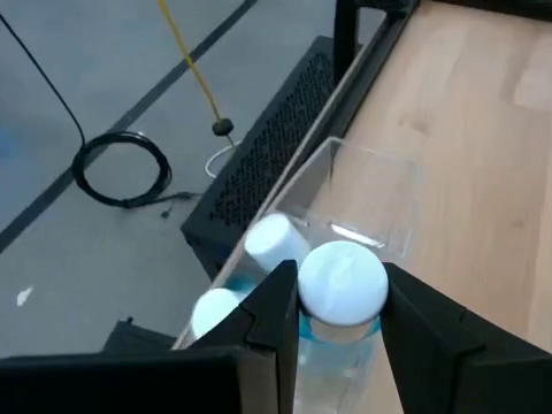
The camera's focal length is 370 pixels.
### What's the 3D distance pixel column 100, row 67 to pixel column 33, row 102, in millimetres? Just the number.
337

### What's the camera depth reading for pixel column 33, row 102, in millimetres? Just the number.
1755

### How much distance separates the camera from pixel column 260, row 154, in millimetres? Just the number.
705

### I need to know if pixel column 422, row 285 is closer than 60 mm to the camera. Answer yes or no.
No.

### What is the depth value of pixel column 243, row 330, in millimetres? Just the number.
66

### If I'm looking through this camera, how far away is pixel column 100, row 67, in millimetres? Just the number.
1874

### Is it the case that pixel column 424, row 258 is closer to the camera than pixel column 428, row 78? Answer yes or no.
Yes.

